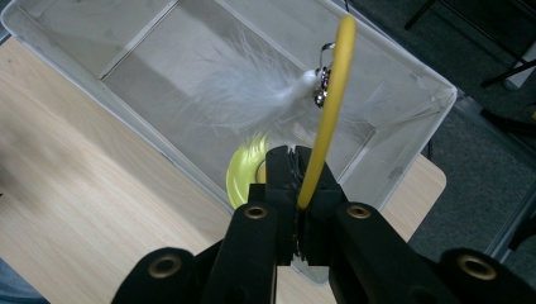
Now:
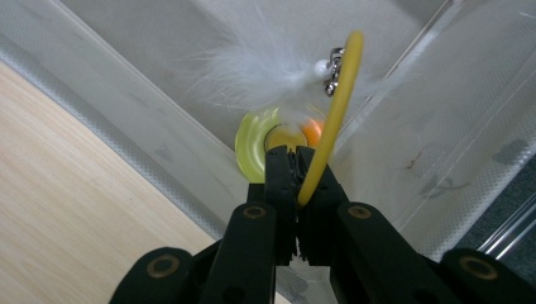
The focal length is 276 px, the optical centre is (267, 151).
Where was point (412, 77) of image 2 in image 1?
[355, 174]
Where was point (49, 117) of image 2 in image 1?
[140, 196]
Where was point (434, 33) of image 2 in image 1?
[367, 148]
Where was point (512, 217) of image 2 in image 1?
hidden
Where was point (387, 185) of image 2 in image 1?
hidden
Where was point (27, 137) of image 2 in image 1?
[123, 209]
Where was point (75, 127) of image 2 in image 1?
[155, 202]
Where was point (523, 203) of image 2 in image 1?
hidden
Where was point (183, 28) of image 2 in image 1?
[226, 145]
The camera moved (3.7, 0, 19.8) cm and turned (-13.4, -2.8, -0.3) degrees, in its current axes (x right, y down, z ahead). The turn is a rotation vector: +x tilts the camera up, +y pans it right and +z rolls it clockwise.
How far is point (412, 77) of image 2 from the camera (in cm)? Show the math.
Same point in image 1: (355, 174)
Lens distortion: small
Without the rotation = (355, 174) rotated by (13.4, 2.8, 0.3) degrees = (371, 109)
Disparity in x = 371 - 412 = -41 px
Pixels from centre = 371 - 267 = 104 px
Depth = (focal length * move right - pixels from centre * move ahead) / disparity = (276 * 3.7 - 104 * 19.8) / (-41) = (1021.2 - 2059.2) / (-41) = -1038 / (-41) = 25.3 cm
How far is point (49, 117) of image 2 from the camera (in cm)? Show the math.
Same point in image 1: (140, 196)
Lens distortion: small
Without the rotation = (140, 196) rotated by (13.4, 2.8, 0.3) degrees = (157, 130)
Disparity in x = 157 - 49 = 108 px
Pixels from centre = 157 - 267 = -110 px
Depth = (focal length * move right - pixels from centre * move ahead) / disparity = (276 * 3.7 - (-110) * 19.8) / 108 = (1021.2 - (-2178)) / 108 = 3199.2 / 108 = 29.6 cm
